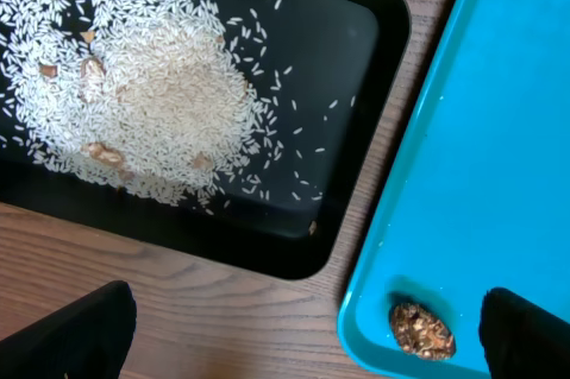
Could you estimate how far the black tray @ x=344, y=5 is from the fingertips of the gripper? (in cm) 19.3 cm
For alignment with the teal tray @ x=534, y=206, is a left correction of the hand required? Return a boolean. False
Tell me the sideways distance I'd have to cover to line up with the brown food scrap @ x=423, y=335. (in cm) Right 8.2 cm
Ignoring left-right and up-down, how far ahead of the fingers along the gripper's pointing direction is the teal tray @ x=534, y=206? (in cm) 16.4 cm
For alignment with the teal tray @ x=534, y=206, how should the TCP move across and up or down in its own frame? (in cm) Right 16.2 cm / down 7.4 cm
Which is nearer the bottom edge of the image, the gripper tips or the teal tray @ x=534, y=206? The gripper tips
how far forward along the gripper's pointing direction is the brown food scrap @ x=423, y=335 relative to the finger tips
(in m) 0.124 m
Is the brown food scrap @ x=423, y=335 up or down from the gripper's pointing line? Down
